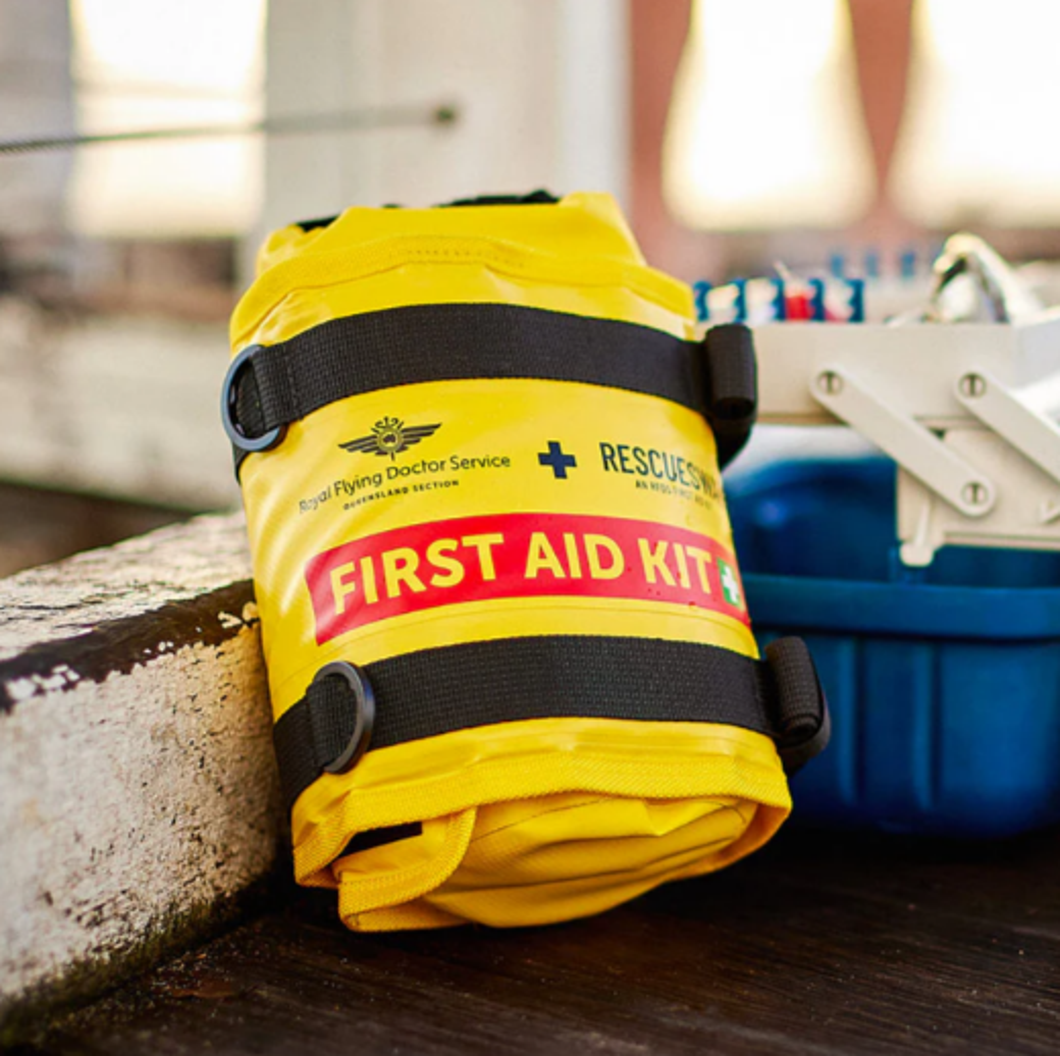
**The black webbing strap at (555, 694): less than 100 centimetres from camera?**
Yes.

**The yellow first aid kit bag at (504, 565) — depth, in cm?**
Depth: 72.8 centimetres.

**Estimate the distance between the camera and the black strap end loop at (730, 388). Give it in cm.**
Somewhere near 79.7 centimetres.

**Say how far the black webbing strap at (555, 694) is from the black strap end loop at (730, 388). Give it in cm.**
Around 15.4 centimetres, point to point.

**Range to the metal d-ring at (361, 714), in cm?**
70.9 centimetres, roughly.

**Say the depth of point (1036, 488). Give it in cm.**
Somewhere near 81.4 centimetres.

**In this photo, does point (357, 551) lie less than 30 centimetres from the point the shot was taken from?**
No.

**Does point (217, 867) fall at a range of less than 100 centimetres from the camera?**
Yes.

